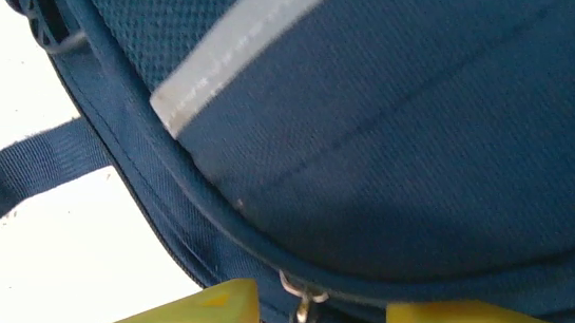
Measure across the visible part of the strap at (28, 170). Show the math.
True size ≈ 2.5 cm
Opposite edges: (14, 144), (40, 192)
Apparent size = √((40 − 14)² + (192 − 144)²) = 55 px
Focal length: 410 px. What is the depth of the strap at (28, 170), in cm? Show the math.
Distance from the camera = focal length × true size / apparent size = 410 × 2.5 / 55 = 18.6 cm
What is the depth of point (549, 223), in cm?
6.9
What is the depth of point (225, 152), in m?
0.080
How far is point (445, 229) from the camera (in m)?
0.073
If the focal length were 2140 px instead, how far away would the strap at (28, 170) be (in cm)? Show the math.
Distance from the camera = focal length × true size / apparent size = 2140 × 2.5 / 55 = 97.3 cm
